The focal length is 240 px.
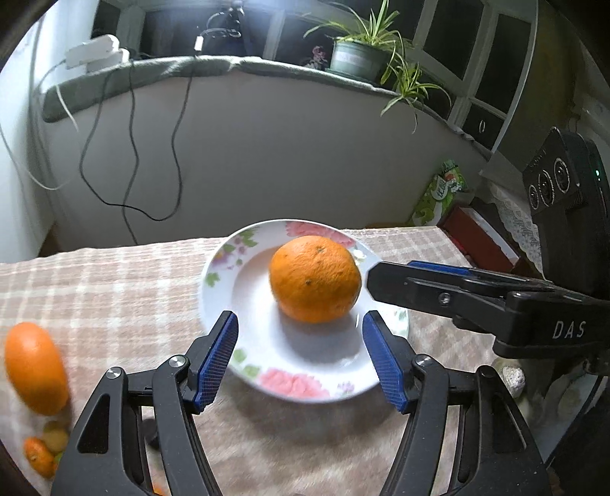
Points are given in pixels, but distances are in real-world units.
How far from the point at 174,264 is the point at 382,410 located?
235 mm

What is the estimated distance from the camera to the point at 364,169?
0.615 metres

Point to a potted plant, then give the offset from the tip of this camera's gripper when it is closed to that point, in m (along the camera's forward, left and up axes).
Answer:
[358, 57], offset (0.278, -0.142, 0.510)

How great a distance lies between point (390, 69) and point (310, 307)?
505 millimetres

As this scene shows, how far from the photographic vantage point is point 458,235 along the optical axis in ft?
2.353

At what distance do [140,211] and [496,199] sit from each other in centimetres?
140.9

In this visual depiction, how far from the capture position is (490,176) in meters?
0.781

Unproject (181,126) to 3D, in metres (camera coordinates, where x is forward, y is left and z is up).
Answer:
(0.361, 0.230, 0.245)

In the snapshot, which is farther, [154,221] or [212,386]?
[154,221]

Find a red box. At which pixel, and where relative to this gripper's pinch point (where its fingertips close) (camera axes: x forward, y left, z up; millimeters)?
(477,237), offset (515, -614, 92)

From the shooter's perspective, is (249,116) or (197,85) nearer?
(197,85)

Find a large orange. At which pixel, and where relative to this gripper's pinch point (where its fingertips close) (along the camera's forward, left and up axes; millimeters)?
[315,279], offset (30, -10, 17)

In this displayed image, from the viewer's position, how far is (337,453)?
0.124 m

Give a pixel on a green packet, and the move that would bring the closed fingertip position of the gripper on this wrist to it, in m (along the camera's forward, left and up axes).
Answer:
(439, 195), offset (0.595, -0.502, 0.246)

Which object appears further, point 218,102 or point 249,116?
point 249,116

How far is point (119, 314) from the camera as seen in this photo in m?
0.157

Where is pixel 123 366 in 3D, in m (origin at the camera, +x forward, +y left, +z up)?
(0.129, 0.139, -0.089)

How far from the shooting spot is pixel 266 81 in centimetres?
36.4

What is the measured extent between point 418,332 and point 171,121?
51.2cm

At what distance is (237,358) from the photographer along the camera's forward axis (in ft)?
0.452

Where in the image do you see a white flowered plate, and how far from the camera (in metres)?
(244, 290), 0.196 metres

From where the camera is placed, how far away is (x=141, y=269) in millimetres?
196
